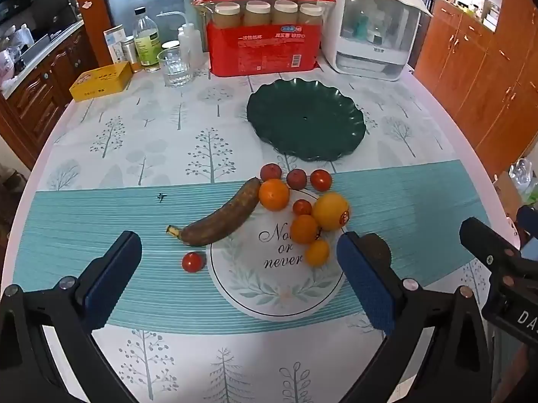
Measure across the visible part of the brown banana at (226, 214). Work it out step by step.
Real span ≈ 12.2 cm
Endpoints: (181, 240), (258, 196)
Apparent span = sqrt((258 - 181)^2 + (240 - 196)^2) = 89 px
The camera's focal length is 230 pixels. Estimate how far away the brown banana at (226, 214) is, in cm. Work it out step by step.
Distance = focal length * real span / apparent span = 230 * 12.2 / 89 = 31.5 cm
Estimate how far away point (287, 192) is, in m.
0.322
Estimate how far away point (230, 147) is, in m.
0.419
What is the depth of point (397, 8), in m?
0.391
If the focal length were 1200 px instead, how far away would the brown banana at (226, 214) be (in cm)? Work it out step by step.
Distance = focal length * real span / apparent span = 1200 * 12.2 / 89 = 164.5 cm
